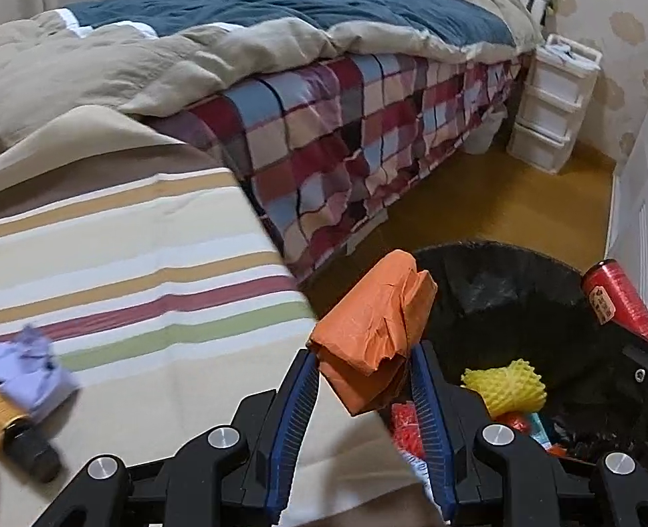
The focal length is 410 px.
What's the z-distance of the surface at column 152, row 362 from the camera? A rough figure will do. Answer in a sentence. It's roughly 17 centimetres from the lens.
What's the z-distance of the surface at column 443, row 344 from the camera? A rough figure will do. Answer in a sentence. It's roughly 36 centimetres from the lens.
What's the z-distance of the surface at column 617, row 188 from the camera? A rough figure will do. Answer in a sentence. It's roughly 155 centimetres from the lens.
